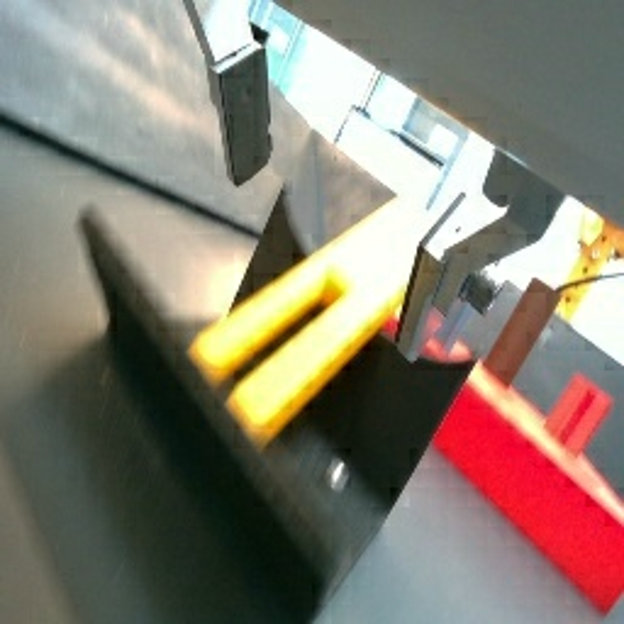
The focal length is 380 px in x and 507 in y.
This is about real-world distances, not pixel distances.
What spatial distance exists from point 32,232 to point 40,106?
0.422ft

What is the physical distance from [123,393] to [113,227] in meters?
0.131

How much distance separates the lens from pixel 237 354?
144 mm

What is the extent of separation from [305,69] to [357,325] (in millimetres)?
3275

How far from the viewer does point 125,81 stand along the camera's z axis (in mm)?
335

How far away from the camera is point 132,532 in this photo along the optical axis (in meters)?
0.104

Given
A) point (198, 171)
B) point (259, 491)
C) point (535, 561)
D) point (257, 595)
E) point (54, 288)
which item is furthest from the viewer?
point (198, 171)

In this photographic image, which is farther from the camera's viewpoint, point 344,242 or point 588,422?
point 588,422

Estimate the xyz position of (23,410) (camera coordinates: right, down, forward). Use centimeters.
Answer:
(-8.2, 2.2, 11.0)

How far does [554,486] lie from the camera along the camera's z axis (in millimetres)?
277

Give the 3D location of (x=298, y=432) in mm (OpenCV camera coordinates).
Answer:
(-3, 43, 179)

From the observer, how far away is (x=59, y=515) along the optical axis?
0.095m

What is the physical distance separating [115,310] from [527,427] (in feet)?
1.019

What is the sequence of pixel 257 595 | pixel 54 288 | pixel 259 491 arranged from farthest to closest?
1. pixel 54 288
2. pixel 257 595
3. pixel 259 491

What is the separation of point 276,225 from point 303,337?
0.076 meters

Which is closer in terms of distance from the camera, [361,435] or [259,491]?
[259,491]

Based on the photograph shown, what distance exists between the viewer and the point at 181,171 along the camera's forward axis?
0.380 metres

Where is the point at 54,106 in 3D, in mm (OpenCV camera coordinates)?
(-182, -113, 275)

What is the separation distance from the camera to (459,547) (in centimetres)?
21.1

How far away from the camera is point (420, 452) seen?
170mm

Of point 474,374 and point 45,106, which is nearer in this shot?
point 45,106

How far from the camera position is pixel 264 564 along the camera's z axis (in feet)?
0.395

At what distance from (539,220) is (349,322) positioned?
79 millimetres
